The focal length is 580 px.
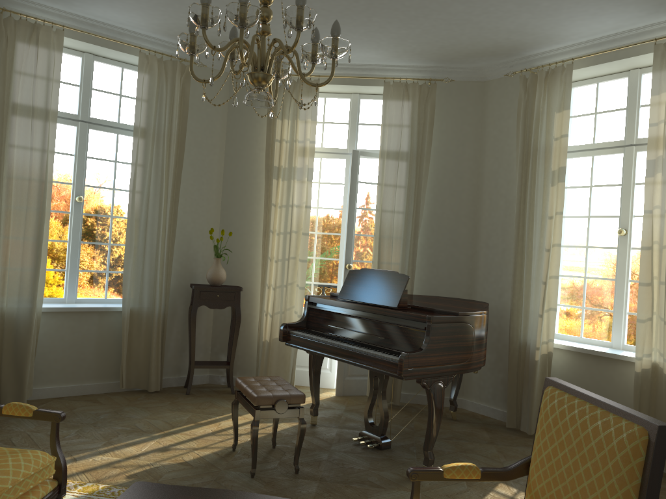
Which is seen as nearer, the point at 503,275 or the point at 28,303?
the point at 28,303

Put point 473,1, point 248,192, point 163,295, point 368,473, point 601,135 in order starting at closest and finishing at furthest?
point 368,473
point 473,1
point 601,135
point 163,295
point 248,192

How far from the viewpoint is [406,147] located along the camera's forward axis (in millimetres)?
6091

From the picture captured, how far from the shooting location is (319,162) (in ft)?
21.9

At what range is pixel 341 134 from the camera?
21.8ft

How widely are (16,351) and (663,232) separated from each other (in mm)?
5480

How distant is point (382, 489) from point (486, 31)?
3.89 metres

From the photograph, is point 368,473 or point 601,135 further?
point 601,135

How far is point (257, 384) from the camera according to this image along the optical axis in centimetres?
417

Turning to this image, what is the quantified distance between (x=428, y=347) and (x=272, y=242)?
271 centimetres

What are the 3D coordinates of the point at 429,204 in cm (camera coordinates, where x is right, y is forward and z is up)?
(104, 620, 49)

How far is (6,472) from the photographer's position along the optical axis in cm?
233

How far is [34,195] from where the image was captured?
5119mm

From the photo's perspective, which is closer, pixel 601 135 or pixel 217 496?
pixel 217 496

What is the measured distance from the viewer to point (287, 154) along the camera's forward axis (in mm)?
6203

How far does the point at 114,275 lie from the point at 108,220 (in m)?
0.58

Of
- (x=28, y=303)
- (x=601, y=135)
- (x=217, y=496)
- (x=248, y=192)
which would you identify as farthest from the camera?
(x=248, y=192)

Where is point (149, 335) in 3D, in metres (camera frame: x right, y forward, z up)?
(-1.86, 5.84, -0.87)

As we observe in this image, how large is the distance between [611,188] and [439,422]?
2863 mm

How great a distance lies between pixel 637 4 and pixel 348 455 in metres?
4.10

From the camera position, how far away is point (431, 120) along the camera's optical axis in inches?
238

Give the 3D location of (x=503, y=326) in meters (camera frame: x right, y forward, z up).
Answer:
(1.71, 5.80, -0.77)

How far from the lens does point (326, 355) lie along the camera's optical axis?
4526 mm
